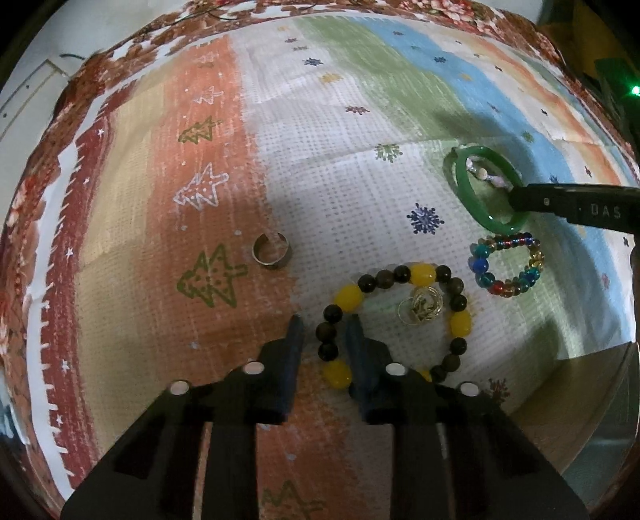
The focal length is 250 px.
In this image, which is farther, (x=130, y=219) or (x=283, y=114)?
(x=283, y=114)

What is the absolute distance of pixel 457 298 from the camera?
120 mm

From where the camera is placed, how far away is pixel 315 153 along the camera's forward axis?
0.16 m

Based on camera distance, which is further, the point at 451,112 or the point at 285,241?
the point at 451,112

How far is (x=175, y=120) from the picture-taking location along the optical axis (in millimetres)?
181

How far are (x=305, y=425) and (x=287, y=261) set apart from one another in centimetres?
8.6

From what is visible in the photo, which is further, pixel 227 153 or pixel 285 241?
pixel 227 153

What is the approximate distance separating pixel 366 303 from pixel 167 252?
126 mm

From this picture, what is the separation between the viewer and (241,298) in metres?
0.12

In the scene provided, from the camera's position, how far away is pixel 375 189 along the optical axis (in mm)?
149

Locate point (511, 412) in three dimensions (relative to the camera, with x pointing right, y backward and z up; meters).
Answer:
(0.119, -0.100, -0.094)

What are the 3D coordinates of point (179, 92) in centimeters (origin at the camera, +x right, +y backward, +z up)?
(-17.4, -20.2, 20.6)

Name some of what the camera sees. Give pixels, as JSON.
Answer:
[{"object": "silver ring", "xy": [272, 253]}]

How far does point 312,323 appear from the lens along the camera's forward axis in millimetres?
121

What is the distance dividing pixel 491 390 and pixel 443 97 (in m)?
0.27

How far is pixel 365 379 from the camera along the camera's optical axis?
0.246ft

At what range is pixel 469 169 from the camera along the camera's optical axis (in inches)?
6.20

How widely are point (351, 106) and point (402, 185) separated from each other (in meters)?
0.09
